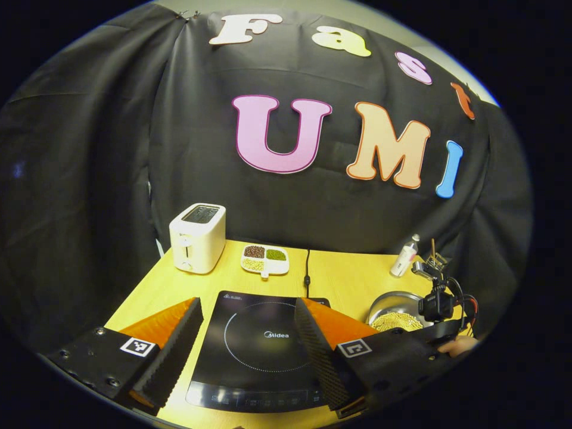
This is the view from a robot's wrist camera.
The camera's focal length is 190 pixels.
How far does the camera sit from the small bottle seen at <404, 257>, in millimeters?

576 millimetres

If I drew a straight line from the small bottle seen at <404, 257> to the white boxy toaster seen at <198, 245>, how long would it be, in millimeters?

680 millimetres

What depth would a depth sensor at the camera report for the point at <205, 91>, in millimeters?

501 millimetres

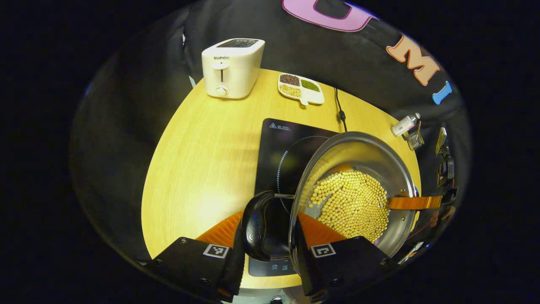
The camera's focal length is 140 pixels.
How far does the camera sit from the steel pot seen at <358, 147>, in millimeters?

178 millimetres

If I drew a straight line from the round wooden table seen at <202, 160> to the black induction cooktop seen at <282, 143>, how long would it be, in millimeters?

157 millimetres

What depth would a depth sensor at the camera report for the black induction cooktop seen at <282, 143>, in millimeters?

243 millimetres

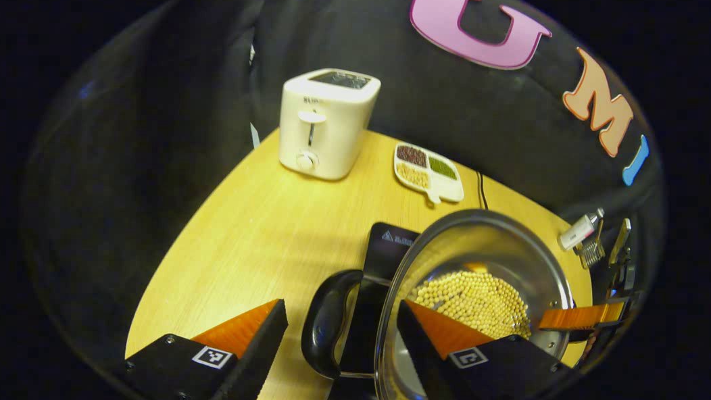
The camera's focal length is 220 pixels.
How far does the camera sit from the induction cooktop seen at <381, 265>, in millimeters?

211 millimetres

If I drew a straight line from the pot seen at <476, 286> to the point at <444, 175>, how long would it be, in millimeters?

290 millimetres

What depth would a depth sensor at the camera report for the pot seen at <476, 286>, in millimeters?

210 millimetres

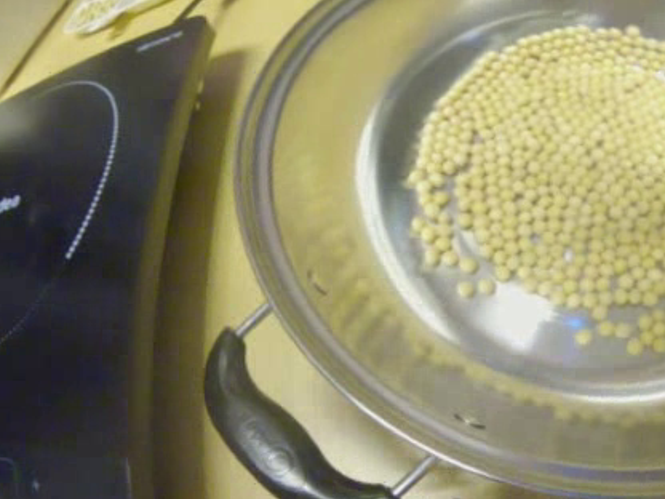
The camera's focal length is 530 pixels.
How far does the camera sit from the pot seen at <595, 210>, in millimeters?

197 millimetres

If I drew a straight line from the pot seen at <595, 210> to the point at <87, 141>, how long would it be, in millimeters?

267 millimetres

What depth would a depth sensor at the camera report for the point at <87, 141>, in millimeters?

265 millimetres

